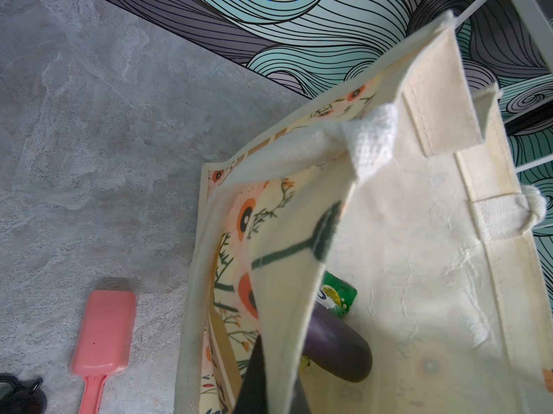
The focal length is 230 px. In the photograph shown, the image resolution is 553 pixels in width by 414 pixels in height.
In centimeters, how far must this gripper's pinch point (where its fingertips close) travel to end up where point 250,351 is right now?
2.1

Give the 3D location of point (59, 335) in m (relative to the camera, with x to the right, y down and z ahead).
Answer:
(-0.229, 0.127, 0.233)

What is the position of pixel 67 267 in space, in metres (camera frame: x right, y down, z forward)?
(-0.239, 0.064, 0.254)

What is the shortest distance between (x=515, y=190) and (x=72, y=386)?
0.449m

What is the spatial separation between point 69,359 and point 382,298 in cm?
35.8

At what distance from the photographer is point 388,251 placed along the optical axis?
28.7cm

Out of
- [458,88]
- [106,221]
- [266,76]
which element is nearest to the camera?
[458,88]

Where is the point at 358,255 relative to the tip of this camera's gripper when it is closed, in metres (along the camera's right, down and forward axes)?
(0.109, 0.006, 0.209)

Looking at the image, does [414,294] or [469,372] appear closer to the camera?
[469,372]

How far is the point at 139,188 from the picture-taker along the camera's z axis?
31.9 centimetres

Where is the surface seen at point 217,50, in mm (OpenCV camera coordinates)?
(-126, -310, 496)

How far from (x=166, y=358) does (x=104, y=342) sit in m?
0.075

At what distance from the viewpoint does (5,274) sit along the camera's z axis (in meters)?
0.227

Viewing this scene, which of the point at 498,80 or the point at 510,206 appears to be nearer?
the point at 510,206

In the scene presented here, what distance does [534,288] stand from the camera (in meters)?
0.212

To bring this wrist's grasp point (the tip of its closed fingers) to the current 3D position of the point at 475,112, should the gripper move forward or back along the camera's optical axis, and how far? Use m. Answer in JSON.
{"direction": "forward", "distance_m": 0.063}

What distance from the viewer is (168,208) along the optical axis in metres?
0.330

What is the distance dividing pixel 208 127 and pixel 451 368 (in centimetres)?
44.4

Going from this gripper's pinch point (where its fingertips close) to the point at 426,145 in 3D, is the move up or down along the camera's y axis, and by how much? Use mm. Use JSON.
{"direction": "up", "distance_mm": 100}

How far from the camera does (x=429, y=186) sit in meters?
0.239

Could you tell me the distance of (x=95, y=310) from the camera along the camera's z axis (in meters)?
0.233

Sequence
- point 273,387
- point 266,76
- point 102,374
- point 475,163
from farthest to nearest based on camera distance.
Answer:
point 266,76 > point 102,374 > point 475,163 > point 273,387

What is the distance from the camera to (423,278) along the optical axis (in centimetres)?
27.0

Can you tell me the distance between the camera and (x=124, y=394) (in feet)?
0.797

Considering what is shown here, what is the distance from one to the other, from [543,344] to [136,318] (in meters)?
0.406

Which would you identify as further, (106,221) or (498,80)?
(498,80)

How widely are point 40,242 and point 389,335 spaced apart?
418 millimetres
